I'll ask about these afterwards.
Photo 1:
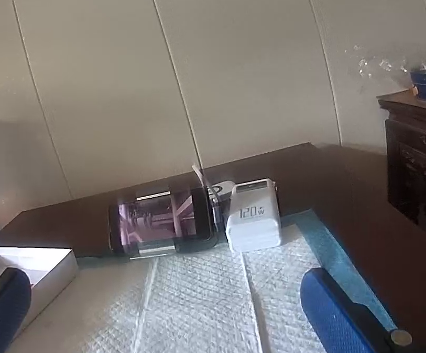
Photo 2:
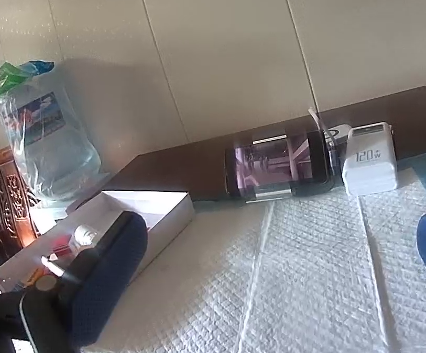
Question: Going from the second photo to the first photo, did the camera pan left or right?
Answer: right

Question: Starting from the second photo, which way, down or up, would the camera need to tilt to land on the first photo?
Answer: up

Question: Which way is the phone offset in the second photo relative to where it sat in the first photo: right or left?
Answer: right

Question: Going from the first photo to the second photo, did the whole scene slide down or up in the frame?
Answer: up

